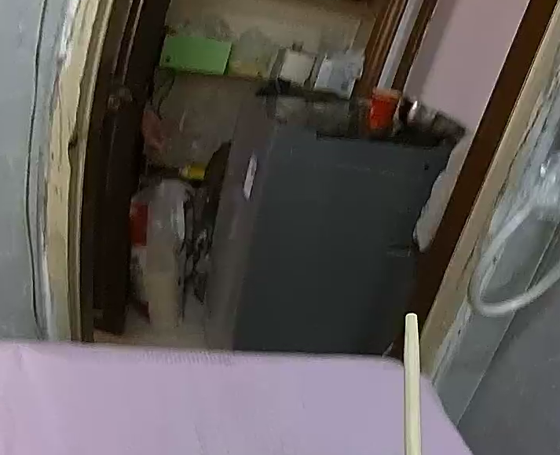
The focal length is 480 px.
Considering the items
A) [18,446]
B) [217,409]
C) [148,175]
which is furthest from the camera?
[148,175]

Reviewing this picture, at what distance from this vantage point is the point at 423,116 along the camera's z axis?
47.53 inches

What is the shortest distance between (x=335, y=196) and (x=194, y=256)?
77.6 centimetres

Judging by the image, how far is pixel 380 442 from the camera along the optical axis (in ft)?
1.355

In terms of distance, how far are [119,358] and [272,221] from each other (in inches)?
28.06

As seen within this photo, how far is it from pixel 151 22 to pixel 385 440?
136.1cm

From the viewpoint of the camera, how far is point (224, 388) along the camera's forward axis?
44.9 cm

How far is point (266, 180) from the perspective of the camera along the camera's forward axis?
1.098 m

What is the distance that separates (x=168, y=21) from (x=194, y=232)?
2.836 ft

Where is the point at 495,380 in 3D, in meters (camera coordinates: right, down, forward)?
(0.434, 0.303, 0.872)

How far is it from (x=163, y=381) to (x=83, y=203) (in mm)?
438

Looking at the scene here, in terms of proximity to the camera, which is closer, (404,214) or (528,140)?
(528,140)

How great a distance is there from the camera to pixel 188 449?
1.228 ft

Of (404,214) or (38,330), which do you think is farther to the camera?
(404,214)

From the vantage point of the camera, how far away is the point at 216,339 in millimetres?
1498

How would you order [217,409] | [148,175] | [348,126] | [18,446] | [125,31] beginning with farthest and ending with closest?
1. [148,175]
2. [125,31]
3. [348,126]
4. [217,409]
5. [18,446]

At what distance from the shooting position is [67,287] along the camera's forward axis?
0.755 meters

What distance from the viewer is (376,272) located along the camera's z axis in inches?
49.36

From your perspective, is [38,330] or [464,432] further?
[464,432]

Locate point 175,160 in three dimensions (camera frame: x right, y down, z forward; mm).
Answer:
(-409, -270, 1845)

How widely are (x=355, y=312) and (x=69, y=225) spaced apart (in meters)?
0.824

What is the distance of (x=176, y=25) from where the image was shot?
5.912ft

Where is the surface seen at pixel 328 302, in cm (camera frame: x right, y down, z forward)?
(12.8, 19.6, 125.8)
